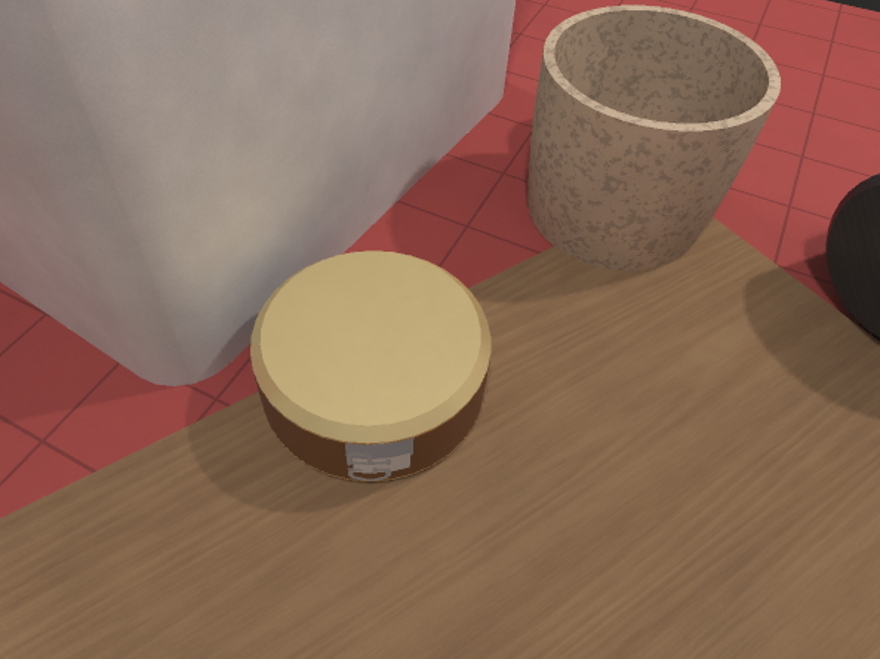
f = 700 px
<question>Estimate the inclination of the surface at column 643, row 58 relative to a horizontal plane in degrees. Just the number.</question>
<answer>88</answer>
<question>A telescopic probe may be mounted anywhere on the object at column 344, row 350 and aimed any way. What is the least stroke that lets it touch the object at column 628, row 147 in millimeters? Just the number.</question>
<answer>65</answer>
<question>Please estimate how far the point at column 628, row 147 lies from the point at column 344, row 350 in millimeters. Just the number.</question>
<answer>129</answer>
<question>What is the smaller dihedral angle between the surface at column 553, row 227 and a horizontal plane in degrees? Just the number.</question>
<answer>83</answer>
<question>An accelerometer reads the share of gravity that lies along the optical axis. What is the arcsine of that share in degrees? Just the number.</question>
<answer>52</answer>
